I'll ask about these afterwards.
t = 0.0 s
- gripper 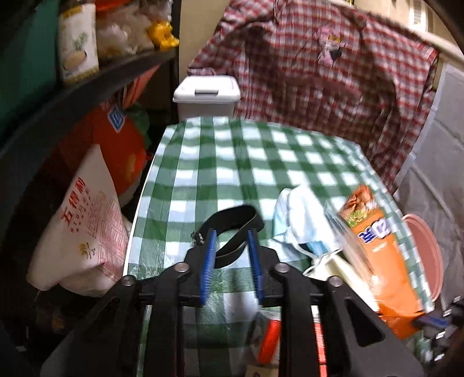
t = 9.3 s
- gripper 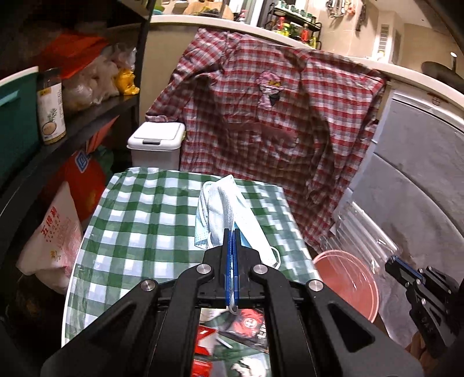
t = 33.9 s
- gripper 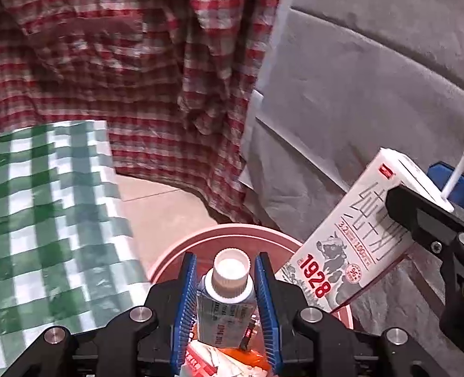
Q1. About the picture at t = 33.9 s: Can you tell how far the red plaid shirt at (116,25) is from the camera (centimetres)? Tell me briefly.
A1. About 47.1 cm from the camera.

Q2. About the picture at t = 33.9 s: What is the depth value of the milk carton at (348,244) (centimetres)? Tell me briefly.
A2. 15.1 cm from the camera.

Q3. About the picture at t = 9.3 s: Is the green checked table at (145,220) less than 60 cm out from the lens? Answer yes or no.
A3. Yes

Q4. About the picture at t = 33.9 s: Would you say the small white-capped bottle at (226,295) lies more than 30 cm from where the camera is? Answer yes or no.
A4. No

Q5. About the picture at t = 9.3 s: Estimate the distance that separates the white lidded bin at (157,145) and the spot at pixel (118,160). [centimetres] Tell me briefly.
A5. Best guess: 35.8 cm.

